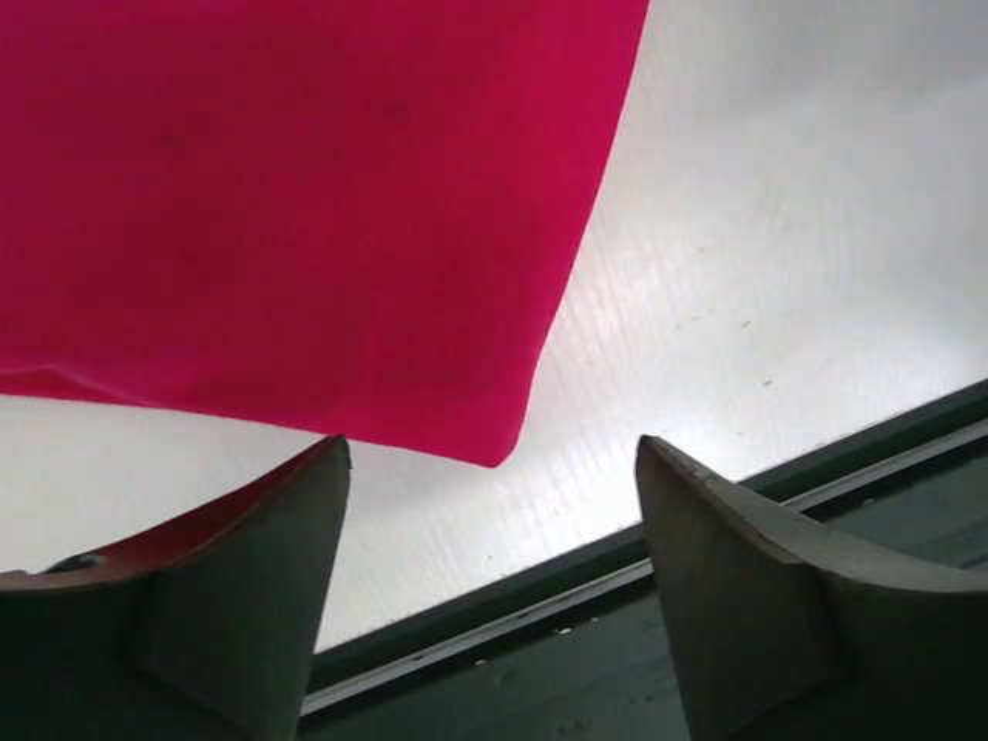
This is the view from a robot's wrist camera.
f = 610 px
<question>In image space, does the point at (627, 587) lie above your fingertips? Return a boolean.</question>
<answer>False.</answer>
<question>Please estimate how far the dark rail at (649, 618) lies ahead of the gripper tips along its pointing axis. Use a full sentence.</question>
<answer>The forward offset of the dark rail at (649, 618) from the gripper's fingertips along the gripper's axis is 0.011 meters.</answer>
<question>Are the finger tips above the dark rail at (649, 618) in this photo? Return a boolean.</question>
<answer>True.</answer>
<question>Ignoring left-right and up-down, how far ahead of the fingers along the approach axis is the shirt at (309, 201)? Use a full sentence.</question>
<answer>For the fingertips to be even with the shirt at (309, 201), the arm must advance 0.077 meters.</answer>
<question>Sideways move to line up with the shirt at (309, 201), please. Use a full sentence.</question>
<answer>Relative to the jaws, the side-to-side position of the shirt at (309, 201) is 0.054 meters to the left.</answer>
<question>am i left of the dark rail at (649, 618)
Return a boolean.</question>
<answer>True</answer>
